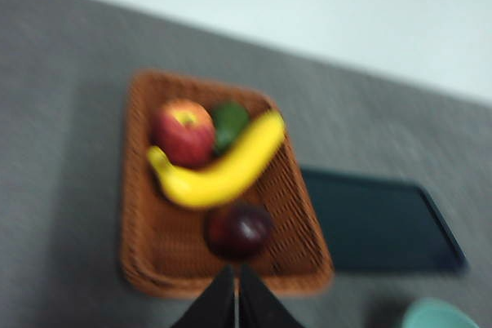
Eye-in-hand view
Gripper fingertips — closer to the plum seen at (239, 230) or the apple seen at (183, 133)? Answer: the plum
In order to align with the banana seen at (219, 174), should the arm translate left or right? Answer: left
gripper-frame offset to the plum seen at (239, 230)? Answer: right by 1 millimeter, down by 85 millimeters, forward by 198 millimeters
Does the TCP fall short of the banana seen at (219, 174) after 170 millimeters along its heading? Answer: yep
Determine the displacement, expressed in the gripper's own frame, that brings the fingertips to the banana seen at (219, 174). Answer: left by 20 millimeters, down by 55 millimeters, forward by 269 millimeters
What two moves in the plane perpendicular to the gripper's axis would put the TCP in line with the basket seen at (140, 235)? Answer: left by 82 millimeters, down by 77 millimeters
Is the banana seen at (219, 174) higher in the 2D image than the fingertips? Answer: yep
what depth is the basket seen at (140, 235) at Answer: 312 millimeters
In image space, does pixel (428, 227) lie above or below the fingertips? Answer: above
